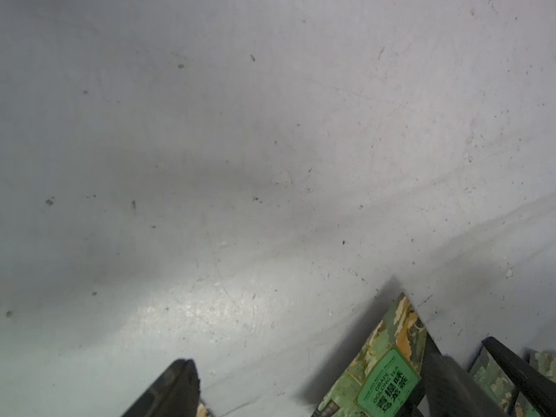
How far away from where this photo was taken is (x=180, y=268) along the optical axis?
133mm

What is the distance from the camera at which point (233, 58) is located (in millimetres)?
122

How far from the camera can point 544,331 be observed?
0.285 meters

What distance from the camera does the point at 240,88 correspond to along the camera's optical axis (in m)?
0.126

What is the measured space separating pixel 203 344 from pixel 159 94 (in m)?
0.098

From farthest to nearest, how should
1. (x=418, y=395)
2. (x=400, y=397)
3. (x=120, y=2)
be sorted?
1. (x=418, y=395)
2. (x=120, y=2)
3. (x=400, y=397)

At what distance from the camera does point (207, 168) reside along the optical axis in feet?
0.420

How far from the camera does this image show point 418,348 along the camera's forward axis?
202 mm

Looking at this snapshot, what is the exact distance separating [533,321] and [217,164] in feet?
1.011

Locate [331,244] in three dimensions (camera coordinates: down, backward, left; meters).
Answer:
(0.017, -0.161, -0.028)

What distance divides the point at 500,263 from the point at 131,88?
25.9cm

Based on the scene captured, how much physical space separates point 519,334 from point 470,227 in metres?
0.132

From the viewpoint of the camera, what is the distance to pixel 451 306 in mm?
215

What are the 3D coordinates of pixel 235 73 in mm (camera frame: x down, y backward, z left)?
(-50, -124, 16)

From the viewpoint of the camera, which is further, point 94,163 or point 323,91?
point 323,91

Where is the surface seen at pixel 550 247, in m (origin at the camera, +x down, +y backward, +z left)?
(0.031, -0.259, -0.233)

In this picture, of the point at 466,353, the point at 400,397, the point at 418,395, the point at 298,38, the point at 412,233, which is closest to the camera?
the point at 400,397

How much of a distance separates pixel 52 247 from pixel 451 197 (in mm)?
200

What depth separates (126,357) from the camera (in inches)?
5.21

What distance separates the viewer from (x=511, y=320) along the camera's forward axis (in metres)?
0.254

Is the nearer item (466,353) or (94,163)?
(94,163)

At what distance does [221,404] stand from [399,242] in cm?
11.9

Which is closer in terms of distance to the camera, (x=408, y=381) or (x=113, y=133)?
(x=113, y=133)
